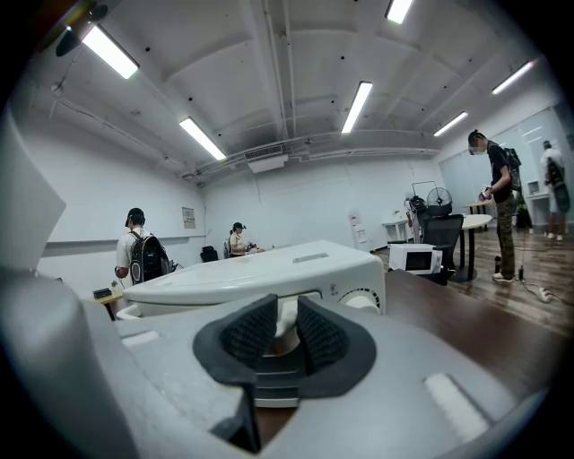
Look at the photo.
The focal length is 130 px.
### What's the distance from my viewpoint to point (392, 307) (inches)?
Approximately 13.5 inches

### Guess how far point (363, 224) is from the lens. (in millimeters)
Approximately 3455 millimeters

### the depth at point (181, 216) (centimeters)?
Approximately 279.5 centimeters

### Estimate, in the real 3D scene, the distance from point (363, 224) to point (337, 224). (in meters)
Approximately 0.760 meters

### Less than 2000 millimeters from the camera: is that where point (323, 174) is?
No

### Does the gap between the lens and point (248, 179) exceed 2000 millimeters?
Yes

